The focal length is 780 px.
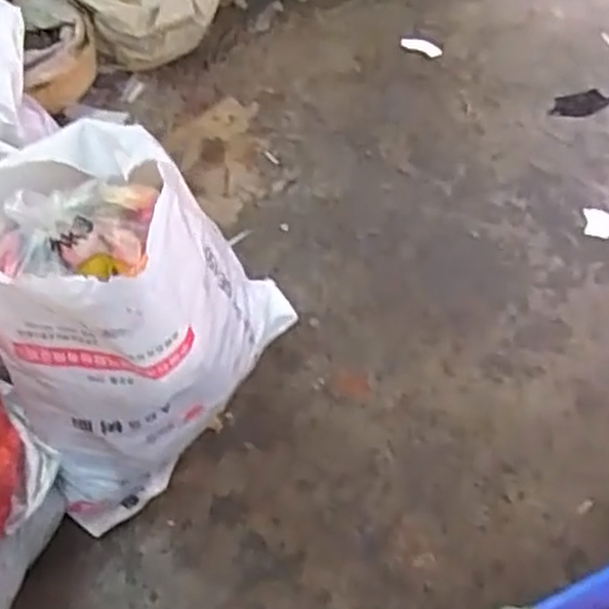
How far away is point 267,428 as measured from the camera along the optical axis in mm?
1285

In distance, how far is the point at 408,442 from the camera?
4.185 feet

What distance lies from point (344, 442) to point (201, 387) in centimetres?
33.9

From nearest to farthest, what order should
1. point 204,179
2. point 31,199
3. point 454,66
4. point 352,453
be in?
point 31,199 < point 352,453 < point 204,179 < point 454,66

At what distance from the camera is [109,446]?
3.402 ft

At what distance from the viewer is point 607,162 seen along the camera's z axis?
155.0cm

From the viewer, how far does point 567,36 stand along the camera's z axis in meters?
1.658

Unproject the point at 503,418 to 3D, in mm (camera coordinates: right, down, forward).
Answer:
(315, 183, 1288)

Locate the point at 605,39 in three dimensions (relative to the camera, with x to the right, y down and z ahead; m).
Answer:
(0.608, -0.541, 1.654)

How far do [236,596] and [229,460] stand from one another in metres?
0.204

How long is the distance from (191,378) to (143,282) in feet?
0.749

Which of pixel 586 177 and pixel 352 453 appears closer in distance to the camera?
pixel 352 453

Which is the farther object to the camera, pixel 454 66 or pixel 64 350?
pixel 454 66

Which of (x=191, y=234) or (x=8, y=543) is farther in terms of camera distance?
(x=8, y=543)

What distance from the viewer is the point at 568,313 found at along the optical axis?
1383mm

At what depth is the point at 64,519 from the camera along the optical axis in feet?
3.804

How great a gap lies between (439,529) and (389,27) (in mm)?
1062

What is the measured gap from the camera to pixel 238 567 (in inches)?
46.82

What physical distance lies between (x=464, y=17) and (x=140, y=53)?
693mm

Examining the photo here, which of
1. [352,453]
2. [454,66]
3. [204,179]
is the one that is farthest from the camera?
[454,66]

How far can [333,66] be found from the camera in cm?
165.6

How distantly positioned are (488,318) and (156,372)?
2.219 ft

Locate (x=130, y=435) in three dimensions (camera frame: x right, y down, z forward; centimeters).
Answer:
(-23.4, 17.4, 102.8)
